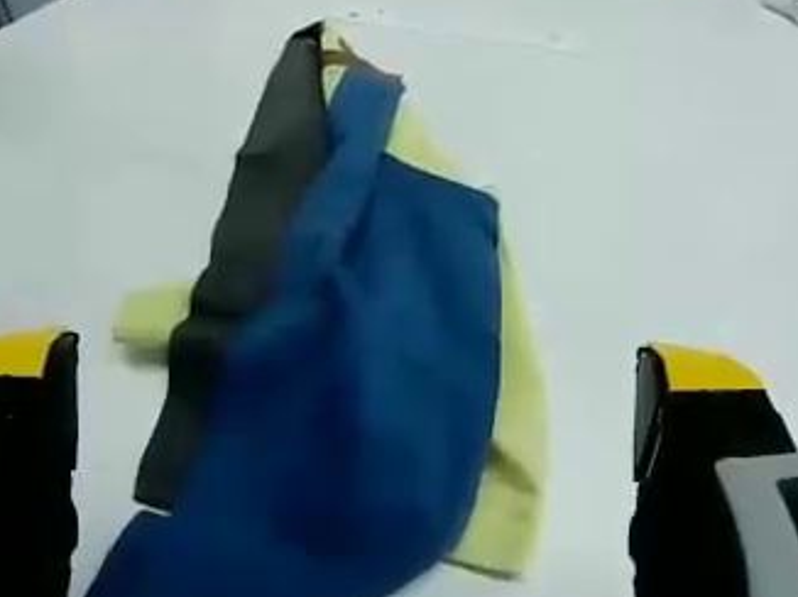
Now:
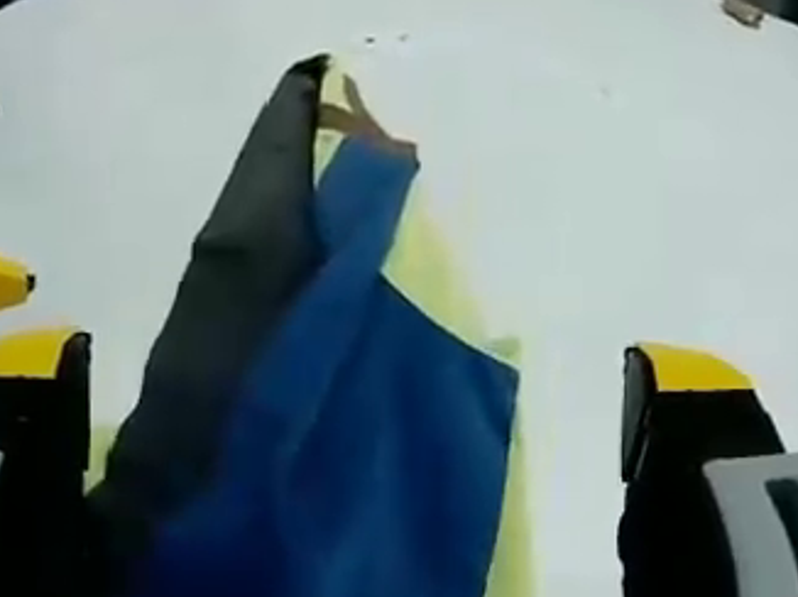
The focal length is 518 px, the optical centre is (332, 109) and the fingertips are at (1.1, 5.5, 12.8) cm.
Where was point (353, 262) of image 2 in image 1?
[362, 145]
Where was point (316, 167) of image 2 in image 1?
[326, 91]
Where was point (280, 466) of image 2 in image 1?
[324, 264]
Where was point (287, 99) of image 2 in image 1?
[294, 56]
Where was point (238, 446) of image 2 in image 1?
[292, 270]
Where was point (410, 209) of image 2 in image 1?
[401, 112]
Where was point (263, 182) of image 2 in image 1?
[283, 113]
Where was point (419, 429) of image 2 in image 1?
[428, 235]
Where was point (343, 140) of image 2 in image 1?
[346, 71]
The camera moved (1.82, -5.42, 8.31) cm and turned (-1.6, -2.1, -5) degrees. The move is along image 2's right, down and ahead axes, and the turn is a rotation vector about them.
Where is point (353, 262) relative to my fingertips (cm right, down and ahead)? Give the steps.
Match in image 1: (362, 145)
Lens distortion: small
Without the rotation = (362, 145) rotated by (1.6, 2.1, 5) degrees = (378, 134)
Disparity in y = 134 - 262 = -128 px
Pixels from centre = 134 - 109 = 25 px
Depth = (focal length · move down - pixels from centre · move ahead) / disparity = (518 · (-5.42) - 25 · 8.31) / (-128) = (-2807.56 - 207.75) / (-128) = -3015.31 / (-128) = 23.6 cm
Right of the camera ≈ 1.0 cm
Down from the camera ≈ 7.2 cm
Offset = (right, down, depth) - fingertips = (1.0, 7.2, 23.6) - (1.1, 5.5, 12.8) = (-0.1, 1.7, 10.8) cm
Between the fingers? no
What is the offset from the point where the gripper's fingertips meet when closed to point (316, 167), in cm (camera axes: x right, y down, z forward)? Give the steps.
Match in image 1: (326, 91)
Lens distortion: small
Without the rotation = (326, 91) rotated by (1.6, 2.1, 5) degrees = (347, 77)
Disparity in y = 77 - 167 = -90 px
Pixels from centre = 77 - 109 = -32 px
Depth = (focal length · move down - pixels from centre · move ahead) / disparity = (518 · (-5.42) - (-32) · 8.31) / (-90) = (-2807.56 - (-265.92)) / (-90) = -2541.64 / (-90) = 28.2 cm
Right of the camera = (x - centre x) · depth / focal length = (316 - 332) · 28.2 / 518 = -0.9 cm
Down from the camera = (y - centre y) · depth / focal length = (167 - 109) · 28.2 / 518 = 3.2 cm
Offset = (right, down, depth) - fingertips = (-0.9, 3.2, 28.2) - (1.1, 5.5, 12.8) = (-2.0, -2.3, 15.4) cm
Between the fingers? no
